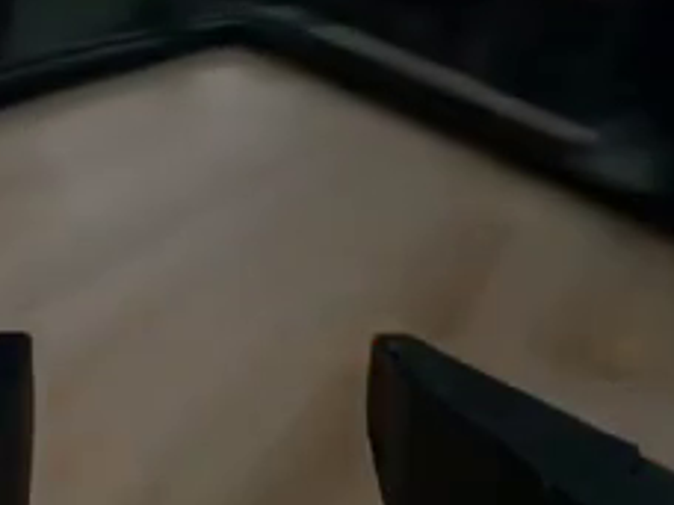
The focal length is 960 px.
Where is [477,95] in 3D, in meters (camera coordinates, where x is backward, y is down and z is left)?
(-0.828, -0.130, -0.111)

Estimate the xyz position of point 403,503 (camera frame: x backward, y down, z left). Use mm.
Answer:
(-100, 25, -6)

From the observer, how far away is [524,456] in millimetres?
80

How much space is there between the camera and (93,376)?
0.352 metres

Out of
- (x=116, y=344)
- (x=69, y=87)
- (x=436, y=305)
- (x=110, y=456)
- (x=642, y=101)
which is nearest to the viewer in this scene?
(x=110, y=456)

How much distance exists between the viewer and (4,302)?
36.9 centimetres

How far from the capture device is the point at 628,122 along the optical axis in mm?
763

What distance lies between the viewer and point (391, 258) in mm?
534

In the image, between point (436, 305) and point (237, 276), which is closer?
point (237, 276)

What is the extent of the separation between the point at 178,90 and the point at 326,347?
0.929 ft

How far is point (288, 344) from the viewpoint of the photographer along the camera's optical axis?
422 mm

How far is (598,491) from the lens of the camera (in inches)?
2.97

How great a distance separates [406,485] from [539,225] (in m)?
0.573

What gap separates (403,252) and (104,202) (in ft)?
0.556

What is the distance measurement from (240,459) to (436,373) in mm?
258

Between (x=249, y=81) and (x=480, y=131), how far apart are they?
183 mm

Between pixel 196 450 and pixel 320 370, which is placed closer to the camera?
pixel 196 450

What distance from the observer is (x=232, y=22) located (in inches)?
31.22

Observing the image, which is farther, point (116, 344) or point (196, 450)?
point (116, 344)

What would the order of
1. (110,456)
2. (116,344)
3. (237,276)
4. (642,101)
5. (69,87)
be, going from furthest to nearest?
(642,101), (69,87), (237,276), (116,344), (110,456)

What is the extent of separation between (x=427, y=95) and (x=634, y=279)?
23.3 cm

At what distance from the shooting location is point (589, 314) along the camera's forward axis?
0.562 m

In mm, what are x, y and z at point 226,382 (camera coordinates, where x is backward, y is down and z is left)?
(-381, 51, 45)
